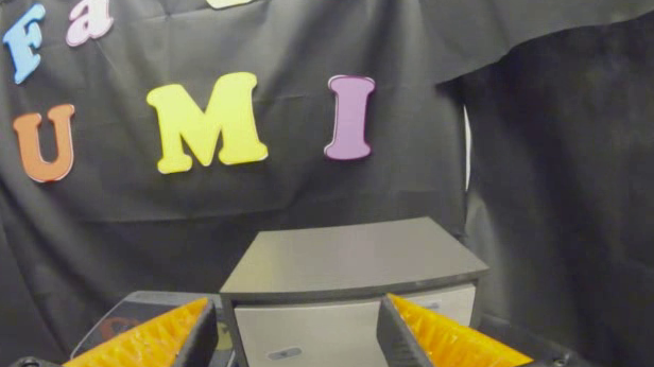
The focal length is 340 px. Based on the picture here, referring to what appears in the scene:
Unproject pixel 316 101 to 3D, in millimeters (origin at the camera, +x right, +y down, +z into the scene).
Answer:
(-29, -292, 1036)

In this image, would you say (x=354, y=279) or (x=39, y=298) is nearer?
(x=354, y=279)

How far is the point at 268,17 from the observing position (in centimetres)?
99.3

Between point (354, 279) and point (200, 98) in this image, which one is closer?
point (354, 279)

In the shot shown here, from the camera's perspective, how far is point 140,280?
108.6cm

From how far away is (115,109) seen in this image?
3.234 ft

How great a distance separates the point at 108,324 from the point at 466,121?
1.239 meters

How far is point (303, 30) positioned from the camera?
3.250 ft

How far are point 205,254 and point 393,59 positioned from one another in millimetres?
974

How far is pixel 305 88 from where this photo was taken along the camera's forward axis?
1.028 m

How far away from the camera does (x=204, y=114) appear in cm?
100.3

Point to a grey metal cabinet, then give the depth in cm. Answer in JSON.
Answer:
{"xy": [342, 261], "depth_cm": 55.7}

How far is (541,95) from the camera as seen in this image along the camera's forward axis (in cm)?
63.3

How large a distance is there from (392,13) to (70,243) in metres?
1.551

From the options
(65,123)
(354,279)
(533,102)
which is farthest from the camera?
(65,123)

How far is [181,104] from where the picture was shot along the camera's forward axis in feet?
3.254

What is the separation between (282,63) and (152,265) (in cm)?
92.1

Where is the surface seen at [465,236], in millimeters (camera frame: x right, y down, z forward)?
(459, 201, 1054)
